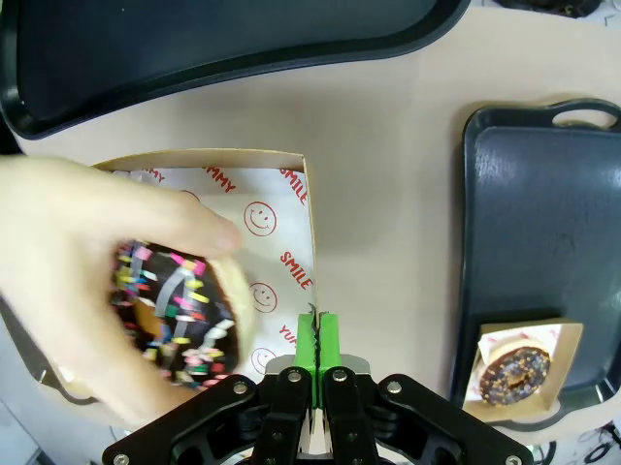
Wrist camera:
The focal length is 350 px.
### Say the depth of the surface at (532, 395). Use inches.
14.1 in

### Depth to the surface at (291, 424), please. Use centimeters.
8.4 cm

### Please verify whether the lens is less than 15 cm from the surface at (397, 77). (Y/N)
N

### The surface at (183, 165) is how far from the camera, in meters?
0.167 m

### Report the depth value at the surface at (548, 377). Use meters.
0.343 m

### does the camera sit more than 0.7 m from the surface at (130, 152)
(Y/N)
N

